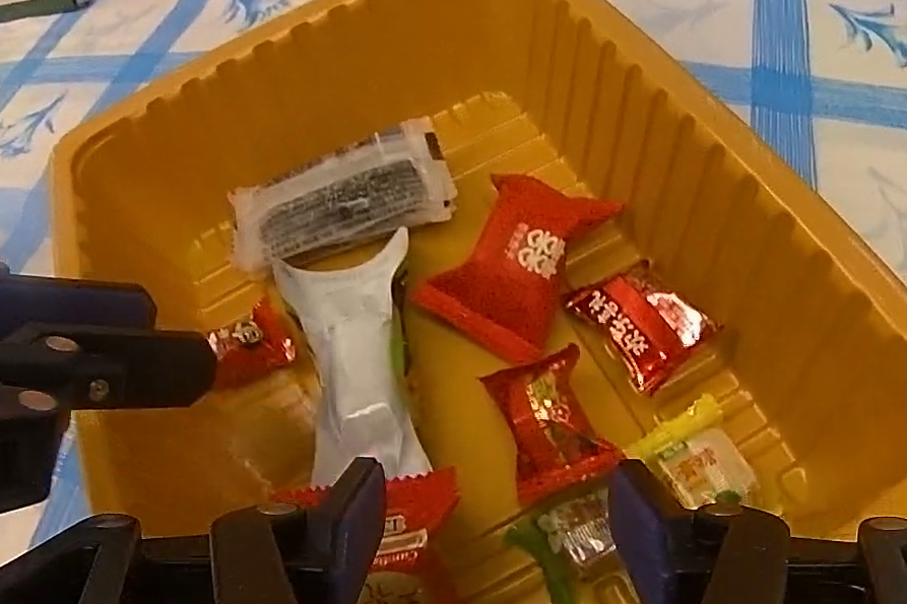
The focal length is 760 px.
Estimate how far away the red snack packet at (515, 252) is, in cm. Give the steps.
True span: about 5.8 cm
Opposite edges: (469, 337), (551, 187)
Apparent span = sqrt((551 - 469)^2 + (337 - 187)^2) = 171 px
Distance = focal length * true span / apparent span = 760 * 5.8 / 171 = 25.8 cm
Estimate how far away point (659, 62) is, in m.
0.23
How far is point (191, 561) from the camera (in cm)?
8.5
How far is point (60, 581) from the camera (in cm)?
7.3
